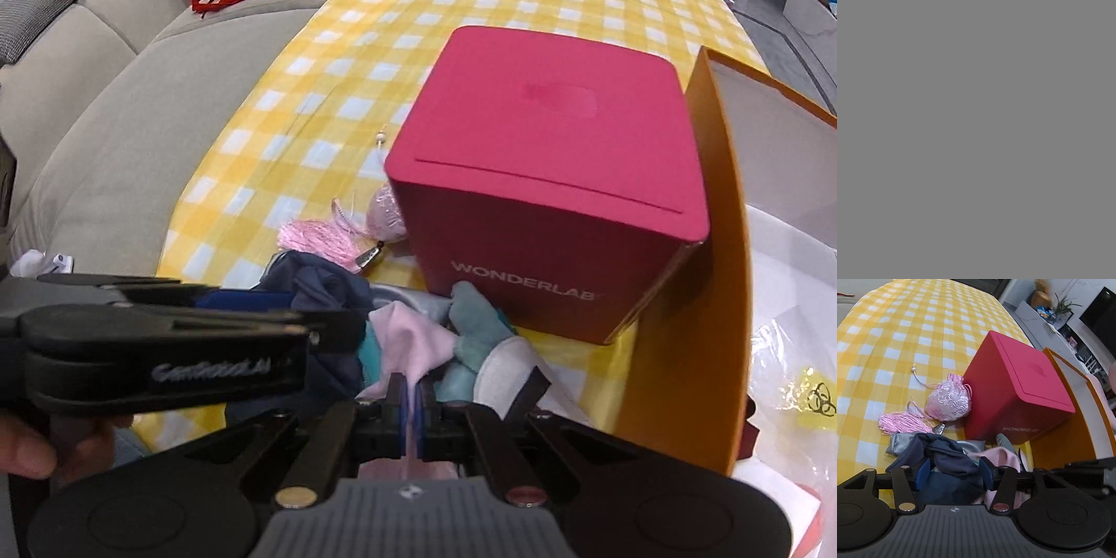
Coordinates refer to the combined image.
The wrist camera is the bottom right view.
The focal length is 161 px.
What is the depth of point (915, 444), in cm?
15.4
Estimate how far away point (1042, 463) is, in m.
0.23
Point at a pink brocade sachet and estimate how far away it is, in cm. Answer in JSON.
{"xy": [949, 401], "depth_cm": 20.2}
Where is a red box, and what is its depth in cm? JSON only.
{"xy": [1018, 391], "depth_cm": 13.6}
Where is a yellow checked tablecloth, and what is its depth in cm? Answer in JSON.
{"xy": [889, 343], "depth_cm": 26.4}
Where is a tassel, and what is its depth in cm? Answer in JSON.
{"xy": [902, 425], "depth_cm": 20.0}
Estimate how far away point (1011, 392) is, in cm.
13.9
